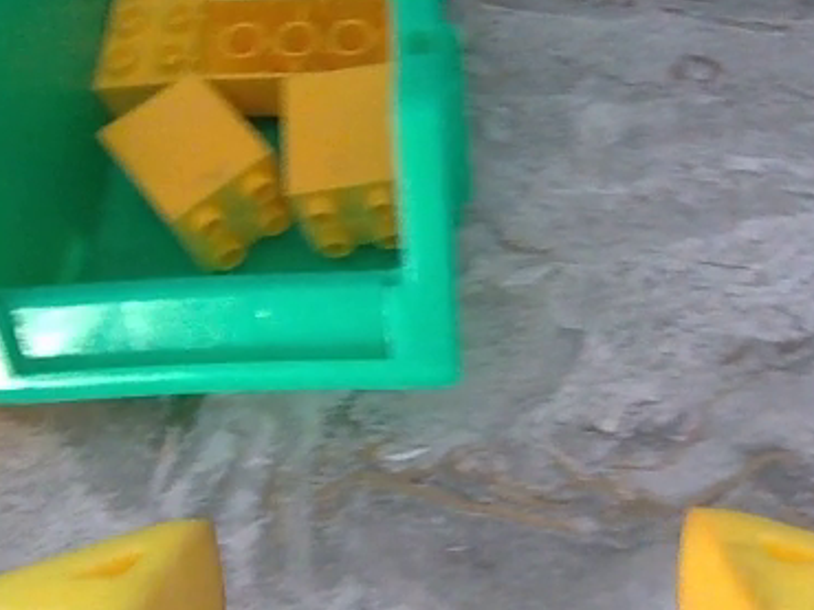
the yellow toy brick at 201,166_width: 3.3 cm
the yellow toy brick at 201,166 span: 4.9 cm
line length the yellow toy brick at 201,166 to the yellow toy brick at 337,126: 3.7 cm
